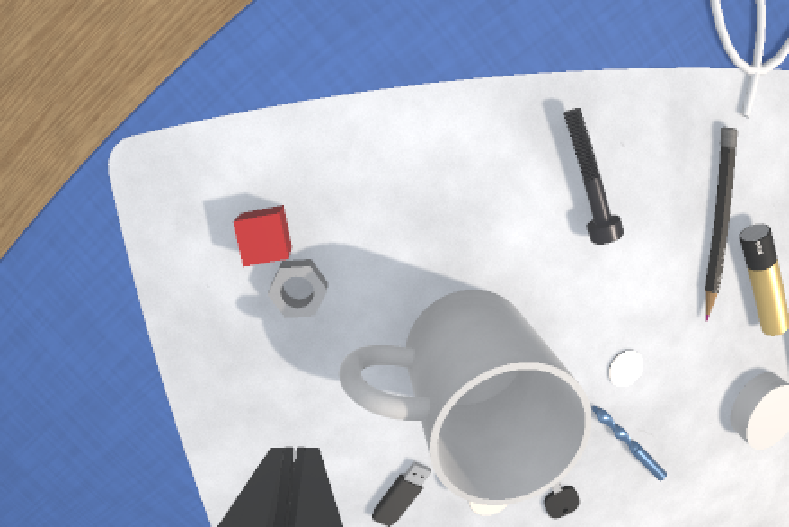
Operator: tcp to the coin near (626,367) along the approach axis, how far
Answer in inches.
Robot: Approx. 6.6 in
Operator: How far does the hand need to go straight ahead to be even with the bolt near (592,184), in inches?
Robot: Approx. 6.2 in
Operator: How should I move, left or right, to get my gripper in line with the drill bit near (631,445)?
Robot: Right
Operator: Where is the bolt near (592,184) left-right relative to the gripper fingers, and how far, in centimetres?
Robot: Right 13.6 cm
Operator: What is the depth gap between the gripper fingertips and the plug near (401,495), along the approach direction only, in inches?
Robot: Approx. 6.3 in
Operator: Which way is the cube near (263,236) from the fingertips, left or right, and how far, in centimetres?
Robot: Left 2.5 cm
